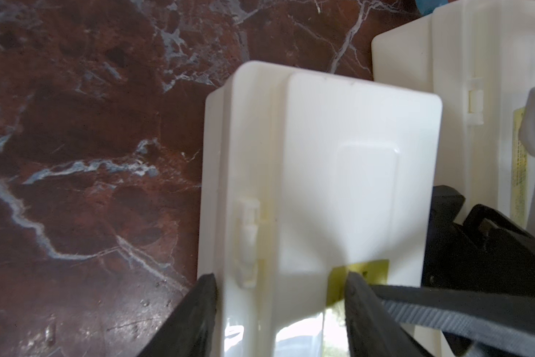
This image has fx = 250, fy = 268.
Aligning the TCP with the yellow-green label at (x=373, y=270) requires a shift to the right.
